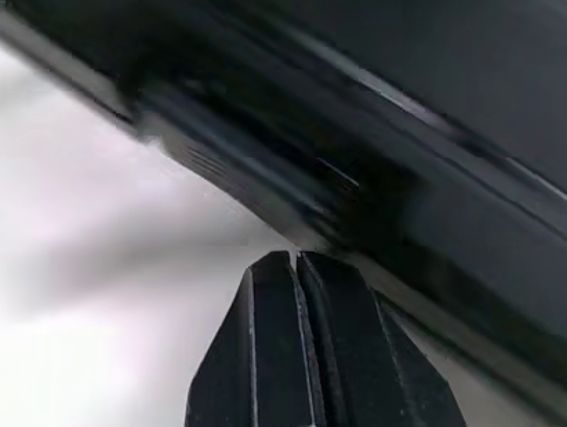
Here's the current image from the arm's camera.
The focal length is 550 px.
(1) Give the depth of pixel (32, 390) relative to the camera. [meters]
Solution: 0.105 m.
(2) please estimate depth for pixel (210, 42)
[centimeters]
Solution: 7.4 cm.
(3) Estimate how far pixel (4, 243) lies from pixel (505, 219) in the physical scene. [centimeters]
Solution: 9.6 cm.
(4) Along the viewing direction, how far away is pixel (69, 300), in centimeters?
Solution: 10.9 cm.
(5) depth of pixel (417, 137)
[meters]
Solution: 0.074 m.
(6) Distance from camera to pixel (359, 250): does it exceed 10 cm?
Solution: No.
